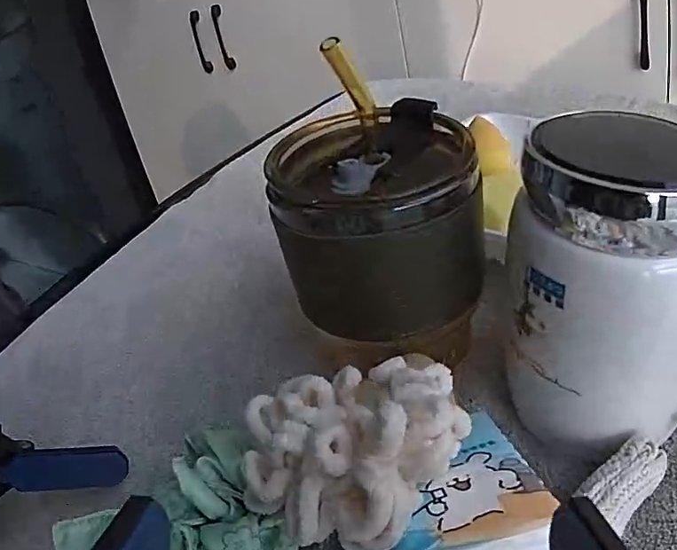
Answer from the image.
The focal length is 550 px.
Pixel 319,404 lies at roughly 7in from the camera.
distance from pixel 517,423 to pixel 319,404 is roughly 4in
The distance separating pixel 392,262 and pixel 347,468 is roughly 3in.
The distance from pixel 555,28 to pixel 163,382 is 25in.
